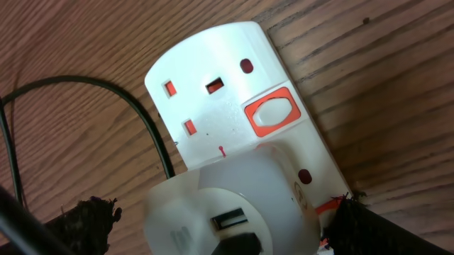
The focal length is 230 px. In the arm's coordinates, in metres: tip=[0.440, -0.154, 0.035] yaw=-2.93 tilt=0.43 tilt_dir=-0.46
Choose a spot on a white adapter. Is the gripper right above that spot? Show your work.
White adapter: pixel (212, 198)
Spot straight below the gripper: (224, 210)
Error right in the picture ≈ 0.002 m
Error up in the picture ≈ 0.013 m
Picture right, in the arm's axes = (cos(yaw), sin(yaw)) = (cos(-2.93), sin(-2.93)) = (-0.978, -0.210)
Picture up, in the arm's axes = (-sin(yaw), cos(yaw)) = (0.210, -0.978)
Move = error right × picture right + error up × picture up = 0.002 × (-0.978, -0.210) + 0.013 × (0.210, -0.978) = (0.001, -0.013) m
Goal = tip + move = (0.440, -0.154) + (0.001, -0.013) = (0.441, -0.167) m
Distance to move = √(0.001² + (-0.013)²) = 0.013 m
Lined up (within 0.02 m)? 0.013 < 0.02, so yes
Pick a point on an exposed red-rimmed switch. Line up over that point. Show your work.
Exposed red-rimmed switch: pixel (272, 112)
Spot straight below the gripper: (224, 210)
Error right in the picture ≈ 0.014 m
Error up in the picture ≈ 0.039 m
Picture right, in the arm's axes = (cos(yaw), sin(yaw)) = (cos(-2.93), sin(-2.93)) = (-0.978, -0.210)
Picture up, in the arm's axes = (-sin(yaw), cos(yaw)) = (0.210, -0.978)
Move = error right × picture right + error up × picture up = 0.014 × (-0.978, -0.210) + 0.039 × (0.210, -0.978) = (-0.006, -0.041) m
Goal = tip + move = (0.440, -0.154) + (-0.006, -0.041) = (0.434, -0.195) m
Distance to move = √((-0.006)² + (-0.041)²) = 0.041 m
Already lined up (within 0.02 m)? 0.041 ≥ 0.02, so no
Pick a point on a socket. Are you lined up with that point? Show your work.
Socket: pixel (234, 92)
Spot straight below the gripper: (224, 210)
Error right in the picture ≈ -0.002 m
Error up in the picture ≈ 0.047 m
Picture right, in the arm's axes = (cos(yaw), sin(yaw)) = (cos(-2.93), sin(-2.93)) = (-0.978, -0.210)
Picture up, in the arm's axes = (-sin(yaw), cos(yaw)) = (0.210, -0.978)
Move = error right × picture right + error up × picture up = -0.002 × (-0.978, -0.210) + 0.047 × (0.210, -0.978) = (0.012, -0.046) m
Goal = tip + move = (0.440, -0.154) + (0.012, -0.046) = (0.452, -0.200) m
Distance to move = √(0.012² + (-0.046)²) = 0.048 m
Lined up (within 0.02 m)? 0.048 ≥ 0.02, so no
